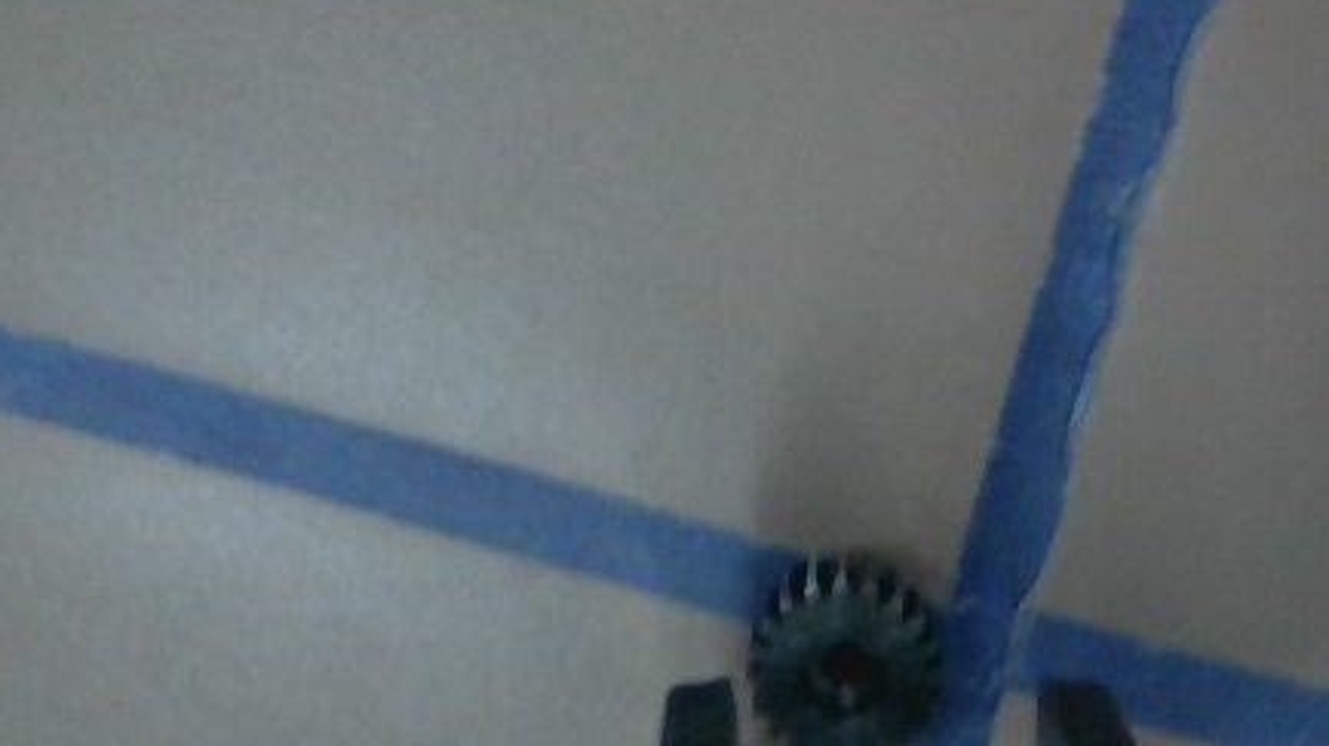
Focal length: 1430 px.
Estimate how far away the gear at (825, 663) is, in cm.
15.8
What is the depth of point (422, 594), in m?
0.169
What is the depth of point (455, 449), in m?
0.167
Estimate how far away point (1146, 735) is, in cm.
16.6
